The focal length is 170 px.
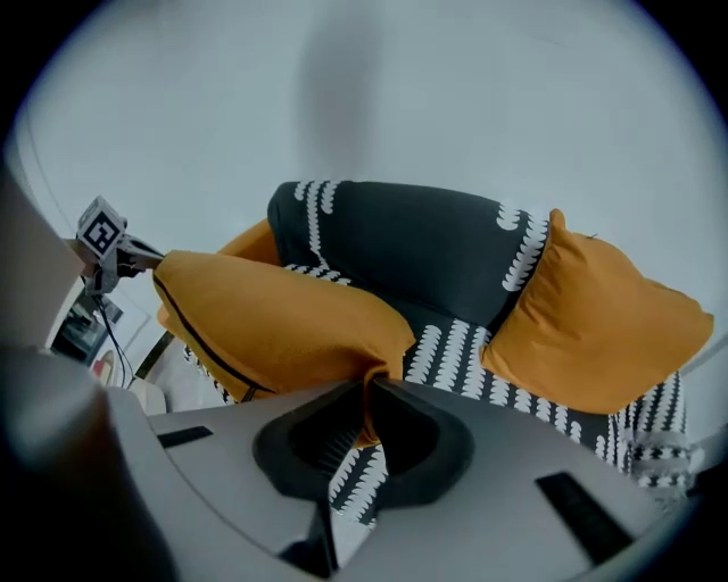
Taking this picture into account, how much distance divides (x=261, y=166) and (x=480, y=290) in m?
0.88

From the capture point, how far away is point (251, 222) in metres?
0.81

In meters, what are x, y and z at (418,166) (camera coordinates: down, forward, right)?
(-0.286, 0.334, 0.113)

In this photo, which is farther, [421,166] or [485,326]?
[485,326]

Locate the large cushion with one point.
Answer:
(284,318)

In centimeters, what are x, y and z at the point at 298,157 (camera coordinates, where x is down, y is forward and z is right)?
(-43.4, 44.9, -22.6)

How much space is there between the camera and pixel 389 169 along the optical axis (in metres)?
0.37

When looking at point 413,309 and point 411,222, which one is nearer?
point 411,222

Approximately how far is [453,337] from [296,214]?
0.61m

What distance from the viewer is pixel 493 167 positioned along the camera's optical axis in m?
0.26

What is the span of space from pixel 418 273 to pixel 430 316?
12.4 cm

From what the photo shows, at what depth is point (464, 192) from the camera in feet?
1.05

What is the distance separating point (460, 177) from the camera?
30.7 centimetres

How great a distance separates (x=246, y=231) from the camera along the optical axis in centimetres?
55.9

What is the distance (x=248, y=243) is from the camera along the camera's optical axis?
0.54m

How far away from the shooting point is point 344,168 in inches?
16.49

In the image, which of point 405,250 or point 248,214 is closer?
point 405,250

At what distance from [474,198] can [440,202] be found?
77 mm
